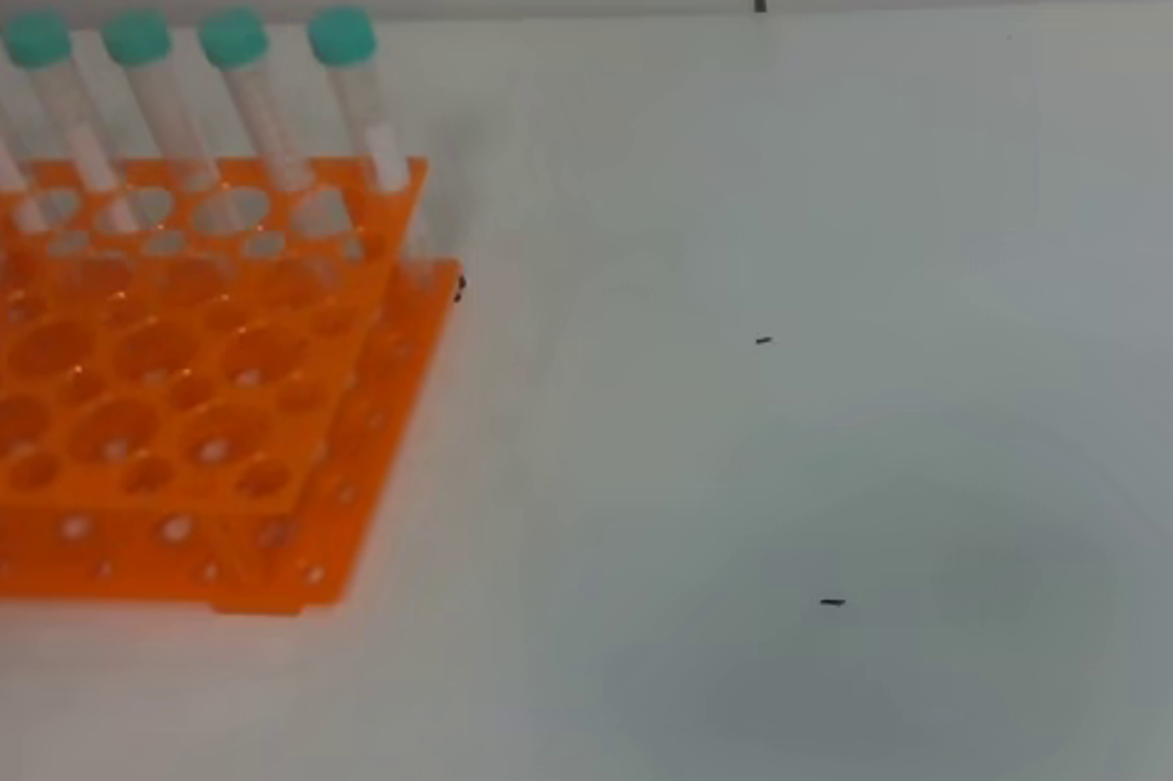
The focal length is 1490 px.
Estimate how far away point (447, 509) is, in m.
0.516
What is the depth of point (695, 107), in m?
0.669
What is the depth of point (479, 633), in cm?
47.7
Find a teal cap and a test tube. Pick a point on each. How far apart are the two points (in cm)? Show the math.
Teal cap: pixel (234, 38), depth ≈ 51.7 cm
Test tube: pixel (35, 35), depth ≈ 51.8 cm
Gap across the image ≈ 6.8 cm
Depth gap = 51.8 - 51.7 = 0.1 cm
Straight-line distance = √(gap across the image² + depth gap²) = √(6.8² + 0.1²) = 6.8 cm
